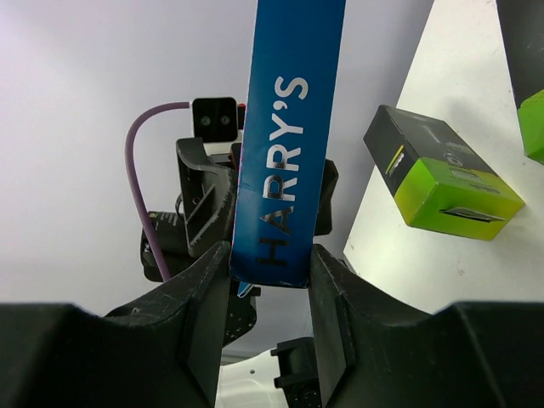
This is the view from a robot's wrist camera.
What's the distance from my viewpoint to the surface at (x=163, y=252)? No need to be exact.
316 millimeters
Okay, the surface at (x=508, y=45) versus the surface at (x=238, y=82): which one's closer to the camera?
the surface at (x=508, y=45)
Estimate depth: the surface at (x=19, y=269). No need to be exact.
667 millimeters
